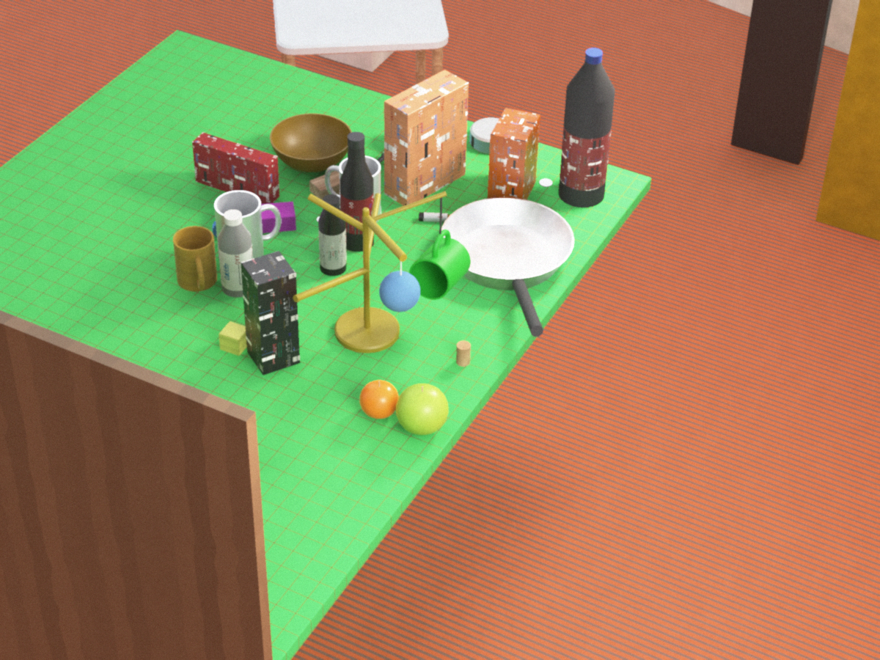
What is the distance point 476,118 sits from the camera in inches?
194.25

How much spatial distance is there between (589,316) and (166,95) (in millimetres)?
1288

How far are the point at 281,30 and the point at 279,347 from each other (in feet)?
5.76

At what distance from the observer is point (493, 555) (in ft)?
12.01

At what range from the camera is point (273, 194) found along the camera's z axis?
3.21m

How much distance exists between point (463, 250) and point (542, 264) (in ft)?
0.82

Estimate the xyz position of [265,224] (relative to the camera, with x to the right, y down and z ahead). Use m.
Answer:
(-0.319, -0.193, 3.139)

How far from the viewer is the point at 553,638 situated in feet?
11.46

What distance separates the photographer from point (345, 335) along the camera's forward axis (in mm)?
2918

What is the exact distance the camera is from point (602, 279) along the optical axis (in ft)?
14.38

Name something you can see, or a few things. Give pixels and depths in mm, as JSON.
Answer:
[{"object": "bottle", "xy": [356, 189], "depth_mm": 3027}]

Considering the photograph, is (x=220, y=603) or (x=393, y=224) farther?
(x=393, y=224)

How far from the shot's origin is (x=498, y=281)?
9.874 ft

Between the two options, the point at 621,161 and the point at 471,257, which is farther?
the point at 621,161

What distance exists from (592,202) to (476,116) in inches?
69.34

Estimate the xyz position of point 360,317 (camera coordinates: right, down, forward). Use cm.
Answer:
(-13.7, -2.1, 295.4)

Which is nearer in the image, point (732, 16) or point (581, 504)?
point (581, 504)

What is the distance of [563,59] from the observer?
518.5 cm
